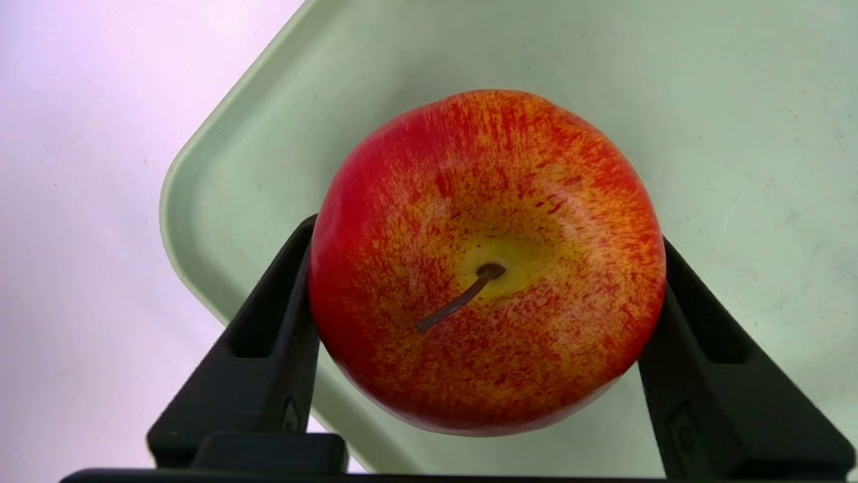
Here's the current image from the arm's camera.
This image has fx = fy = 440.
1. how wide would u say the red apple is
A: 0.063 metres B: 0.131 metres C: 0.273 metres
A
